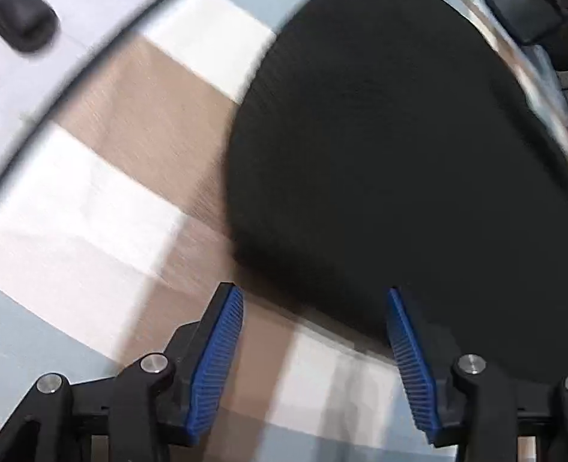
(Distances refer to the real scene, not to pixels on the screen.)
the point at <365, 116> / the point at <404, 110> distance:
4.3 centimetres
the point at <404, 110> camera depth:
24.5 centimetres
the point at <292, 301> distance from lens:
18.0 centimetres
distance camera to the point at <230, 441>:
14.4 centimetres
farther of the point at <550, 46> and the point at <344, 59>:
The point at <550, 46>
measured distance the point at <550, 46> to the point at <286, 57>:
196.8 centimetres
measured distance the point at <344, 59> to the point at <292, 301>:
16.3 centimetres
